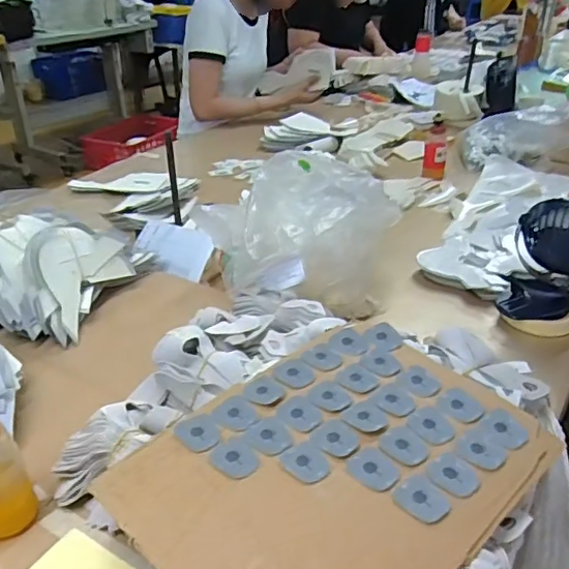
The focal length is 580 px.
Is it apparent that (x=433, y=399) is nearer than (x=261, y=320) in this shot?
Yes

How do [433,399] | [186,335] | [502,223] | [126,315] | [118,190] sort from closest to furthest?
[433,399]
[186,335]
[126,315]
[502,223]
[118,190]

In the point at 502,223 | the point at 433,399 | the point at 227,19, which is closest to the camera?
the point at 433,399

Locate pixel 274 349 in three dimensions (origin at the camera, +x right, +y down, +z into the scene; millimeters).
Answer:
(-11, 71, 635)

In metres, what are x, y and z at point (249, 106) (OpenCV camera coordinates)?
(-0.096, -0.495, 1.606)

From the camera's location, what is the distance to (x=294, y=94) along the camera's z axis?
1.585 meters

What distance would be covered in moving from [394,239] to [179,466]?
652 millimetres

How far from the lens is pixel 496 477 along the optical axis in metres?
0.467

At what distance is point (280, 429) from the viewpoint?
1.642 ft

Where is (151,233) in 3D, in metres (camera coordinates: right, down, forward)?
(-0.217, -0.083, 0.943)

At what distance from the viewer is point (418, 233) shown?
41.25 inches

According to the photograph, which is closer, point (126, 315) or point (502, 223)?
point (126, 315)

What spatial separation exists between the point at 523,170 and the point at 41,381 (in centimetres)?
111.3

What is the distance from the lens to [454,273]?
34.83 inches

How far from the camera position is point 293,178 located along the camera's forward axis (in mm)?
777

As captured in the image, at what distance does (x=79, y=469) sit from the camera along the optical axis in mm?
508

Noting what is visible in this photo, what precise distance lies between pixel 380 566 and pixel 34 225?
0.594 metres

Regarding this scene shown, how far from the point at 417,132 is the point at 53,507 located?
1.316 m

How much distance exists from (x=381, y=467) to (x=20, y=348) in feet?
1.578

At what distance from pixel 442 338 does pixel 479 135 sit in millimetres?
888

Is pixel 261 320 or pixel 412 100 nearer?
pixel 261 320

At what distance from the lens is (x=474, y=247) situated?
3.193 ft

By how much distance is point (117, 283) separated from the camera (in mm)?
834
